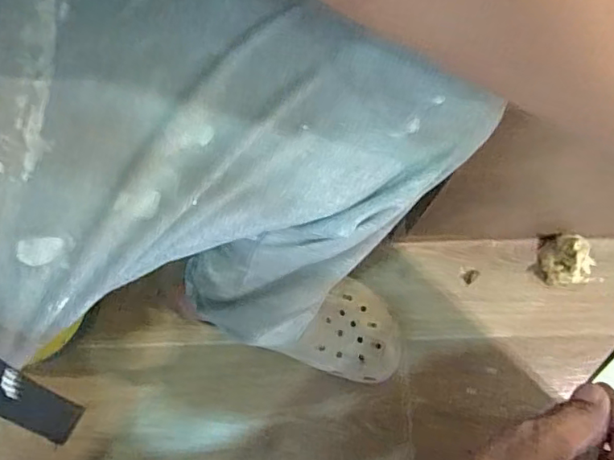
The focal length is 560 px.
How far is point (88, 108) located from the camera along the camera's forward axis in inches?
11.25

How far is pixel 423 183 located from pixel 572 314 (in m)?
0.524

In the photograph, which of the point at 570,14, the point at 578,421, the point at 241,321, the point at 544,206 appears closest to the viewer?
the point at 570,14

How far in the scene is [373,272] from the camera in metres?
0.720

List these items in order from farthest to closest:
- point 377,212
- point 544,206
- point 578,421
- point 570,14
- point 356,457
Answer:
point 356,457
point 544,206
point 377,212
point 578,421
point 570,14

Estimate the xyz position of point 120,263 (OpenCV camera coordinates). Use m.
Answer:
(-0.104, 0.019, 0.309)

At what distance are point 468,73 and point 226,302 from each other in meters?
0.440

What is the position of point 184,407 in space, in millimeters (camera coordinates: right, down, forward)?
(-148, 215, 675)

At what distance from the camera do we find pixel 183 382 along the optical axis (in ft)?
2.234

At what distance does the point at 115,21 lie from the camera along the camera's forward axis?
28.4 centimetres

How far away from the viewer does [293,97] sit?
9.86 inches

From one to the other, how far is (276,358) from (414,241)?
23.1cm

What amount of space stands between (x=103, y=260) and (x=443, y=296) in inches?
19.78

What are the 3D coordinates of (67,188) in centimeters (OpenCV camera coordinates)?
(-12.8, -2.2, 29.8)

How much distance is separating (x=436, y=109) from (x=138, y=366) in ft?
1.837

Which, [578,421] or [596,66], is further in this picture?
[578,421]

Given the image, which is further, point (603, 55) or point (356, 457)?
point (356, 457)

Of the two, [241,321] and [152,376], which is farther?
[152,376]

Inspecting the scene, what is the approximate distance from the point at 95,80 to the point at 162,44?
42mm

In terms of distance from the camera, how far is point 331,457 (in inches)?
25.89

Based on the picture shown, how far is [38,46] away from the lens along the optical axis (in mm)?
291

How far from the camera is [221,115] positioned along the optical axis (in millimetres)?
264

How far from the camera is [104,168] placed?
0.288 m
